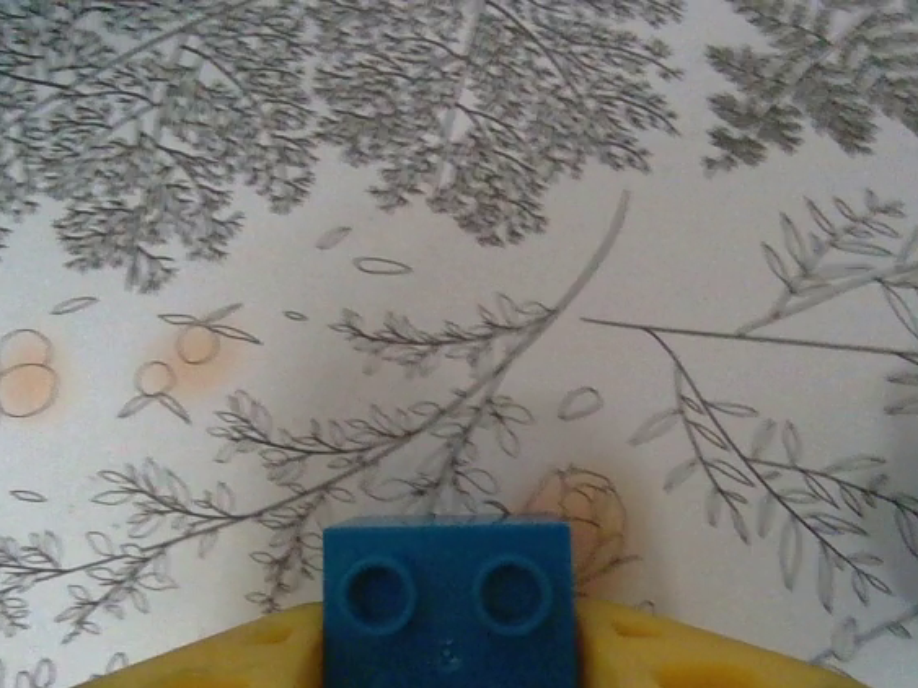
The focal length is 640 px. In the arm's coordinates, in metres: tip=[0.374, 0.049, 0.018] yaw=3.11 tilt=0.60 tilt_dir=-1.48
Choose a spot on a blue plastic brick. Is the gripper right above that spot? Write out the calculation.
Blue plastic brick: pixel (452, 648)
Where the gripper would land: (453, 633)
Offset right in the picture ≈ 0.001 m
Offset up in the picture ≈ 0.001 m
Picture right, in the arm's axes = (cos(yaw), sin(yaw)) = (cos(3.11), sin(3.11)) = (-1.000, 0.032)
Picture up, in the arm's axes = (-sin(yaw), cos(yaw)) = (-0.032, -1.000)
Move = offset right * picture right + offset up * picture up = 0.001 * (-1.000, 0.032) + 0.001 * (-0.032, -1.000) = (-0.001, -0.001) m
Goal = tip + move = (0.374, 0.049) + (-0.001, -0.001) = (0.373, 0.048) m
Length of the move = sqrt((-0.001)^2 + (-0.001)^2) = 0.001 m
Lined up (within 0.02 m)? 0.001 < 0.02, so yes
